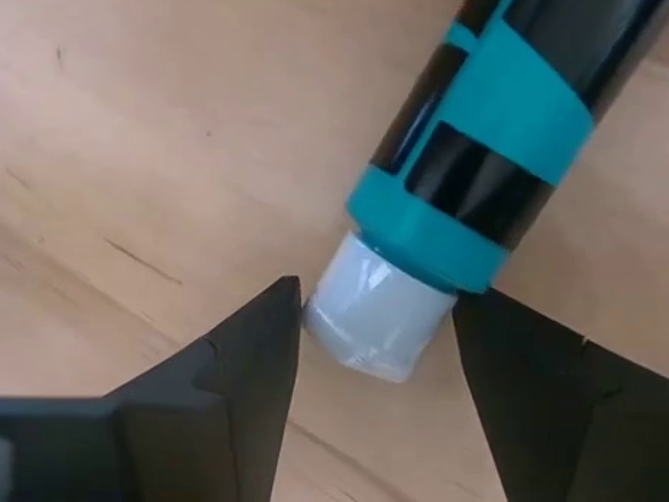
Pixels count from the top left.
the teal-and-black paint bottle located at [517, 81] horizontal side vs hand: right
